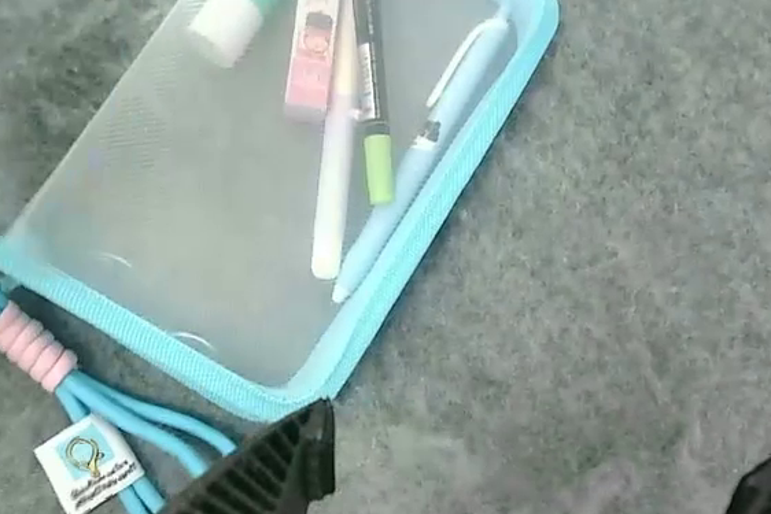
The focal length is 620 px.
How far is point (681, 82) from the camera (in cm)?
27.3
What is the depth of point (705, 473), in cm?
26.8
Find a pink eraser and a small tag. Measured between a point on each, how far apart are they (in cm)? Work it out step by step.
Pink eraser: pixel (312, 56), depth ≈ 24.5 cm
Small tag: pixel (88, 463), depth ≈ 22.5 cm
Gap across the image ≈ 17.5 cm
Depth gap = 24.5 − 22.5 = 2.0 cm
Distance = √(gap across the image² + depth gap²) = √(17.5² + 2.0²) = 17.6 cm
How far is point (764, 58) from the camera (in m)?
0.281
